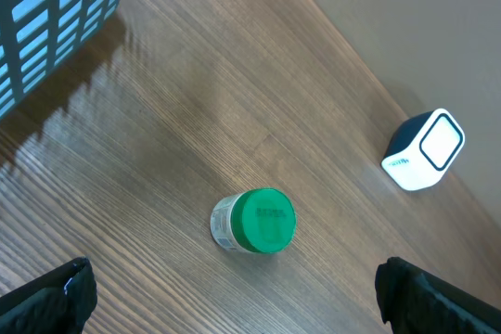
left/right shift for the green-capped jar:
0.5 inches right
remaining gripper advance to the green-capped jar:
6.9 inches
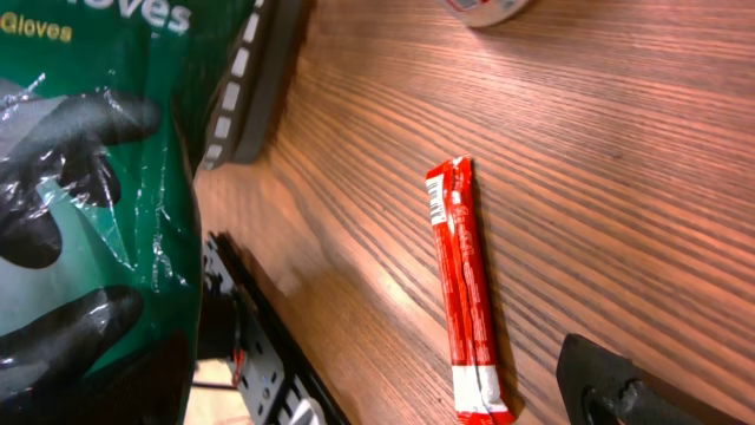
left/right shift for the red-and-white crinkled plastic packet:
2.1 inches right
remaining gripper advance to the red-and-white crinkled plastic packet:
2.7 inches
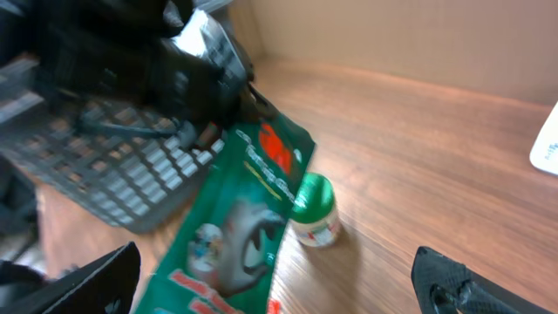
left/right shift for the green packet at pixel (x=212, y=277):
1.9 inches left
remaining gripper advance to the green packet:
3.1 inches
